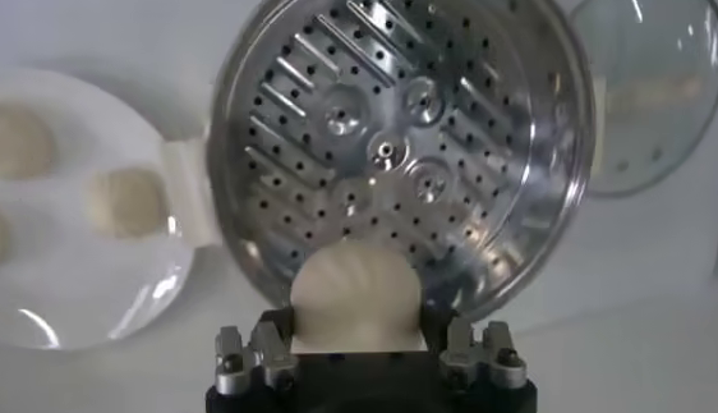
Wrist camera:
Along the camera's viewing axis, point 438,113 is 37.9 centimeters out.
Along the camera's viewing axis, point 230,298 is 53.6 centimeters out.
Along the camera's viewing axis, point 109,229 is 46.3 centimeters out.
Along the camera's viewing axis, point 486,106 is 39.0 centimeters out.
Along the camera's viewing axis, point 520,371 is 15.0 centimeters out.
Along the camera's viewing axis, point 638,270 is 67.9 centimeters out.
